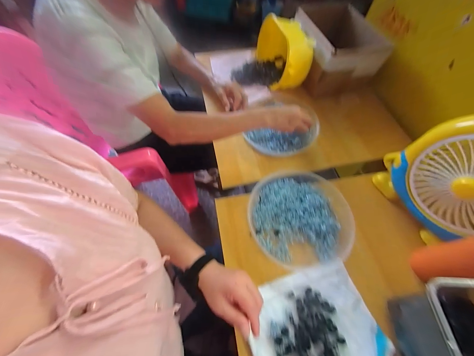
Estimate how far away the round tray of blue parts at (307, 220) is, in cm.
46.7
